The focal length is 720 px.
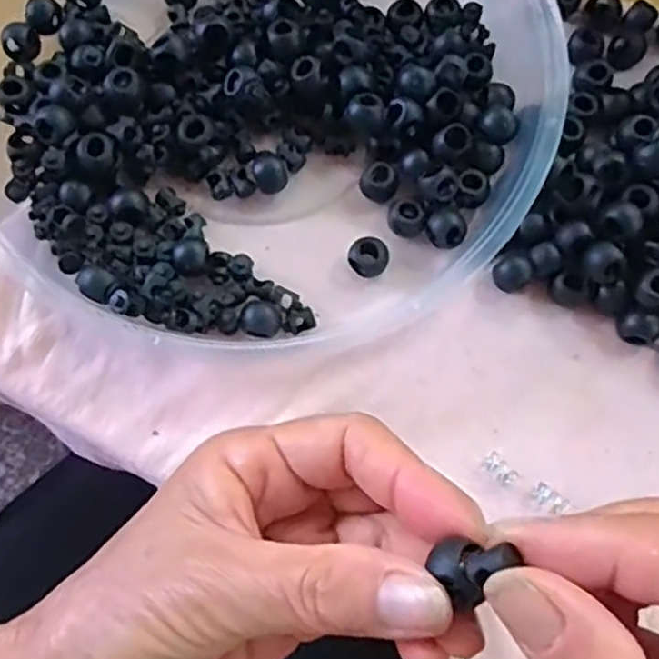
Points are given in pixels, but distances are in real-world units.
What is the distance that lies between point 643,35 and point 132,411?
265mm

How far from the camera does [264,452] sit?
8.00 inches

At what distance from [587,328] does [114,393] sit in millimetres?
185

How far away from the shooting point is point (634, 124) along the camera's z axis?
0.28m

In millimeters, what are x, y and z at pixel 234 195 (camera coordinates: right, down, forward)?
(-39, -55, 290)

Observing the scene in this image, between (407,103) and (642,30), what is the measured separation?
4.56 inches

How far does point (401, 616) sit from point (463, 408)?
11.8cm

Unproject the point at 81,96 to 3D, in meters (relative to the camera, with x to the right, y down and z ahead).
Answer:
(-0.099, -0.093, 0.281)

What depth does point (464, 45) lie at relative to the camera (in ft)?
0.99

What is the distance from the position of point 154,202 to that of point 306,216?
0.203ft

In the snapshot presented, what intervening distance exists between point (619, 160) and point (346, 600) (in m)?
0.20

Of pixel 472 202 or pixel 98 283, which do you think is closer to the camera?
pixel 98 283

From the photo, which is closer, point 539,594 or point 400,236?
point 539,594

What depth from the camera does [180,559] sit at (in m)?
0.19

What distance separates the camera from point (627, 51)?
0.31 meters

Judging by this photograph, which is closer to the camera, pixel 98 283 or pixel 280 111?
pixel 98 283

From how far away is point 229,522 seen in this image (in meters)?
0.19

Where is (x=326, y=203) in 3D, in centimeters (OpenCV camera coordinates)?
(-0.1, -5.2, 29.4)

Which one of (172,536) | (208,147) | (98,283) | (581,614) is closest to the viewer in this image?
(581,614)

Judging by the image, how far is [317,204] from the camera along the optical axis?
0.29 m

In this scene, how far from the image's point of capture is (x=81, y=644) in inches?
7.33

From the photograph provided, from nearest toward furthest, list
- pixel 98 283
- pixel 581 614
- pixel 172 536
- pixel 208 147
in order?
pixel 581 614, pixel 172 536, pixel 98 283, pixel 208 147

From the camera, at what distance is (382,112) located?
28.0cm
